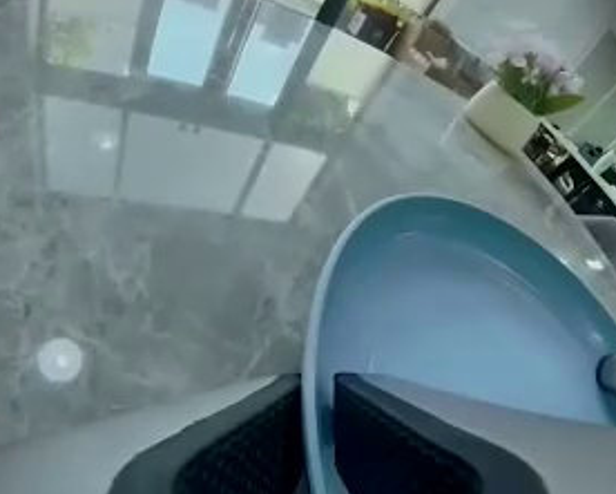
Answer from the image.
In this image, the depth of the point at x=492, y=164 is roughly 41.2 centimetres.
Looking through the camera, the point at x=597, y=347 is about 16.8 centimetres away.
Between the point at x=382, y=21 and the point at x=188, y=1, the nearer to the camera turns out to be the point at x=188, y=1.
